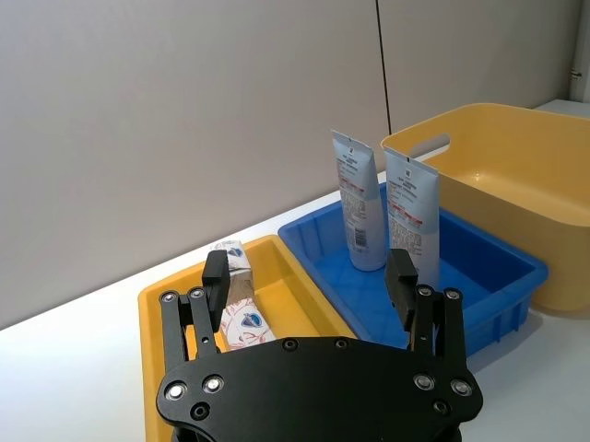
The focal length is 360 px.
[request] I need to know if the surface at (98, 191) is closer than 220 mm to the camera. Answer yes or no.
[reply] no
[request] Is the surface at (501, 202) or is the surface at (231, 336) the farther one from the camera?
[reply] The surface at (501, 202) is deeper.
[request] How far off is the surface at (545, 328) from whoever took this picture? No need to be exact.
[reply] I'd estimate 352 mm.
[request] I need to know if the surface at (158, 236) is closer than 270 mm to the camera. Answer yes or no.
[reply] no
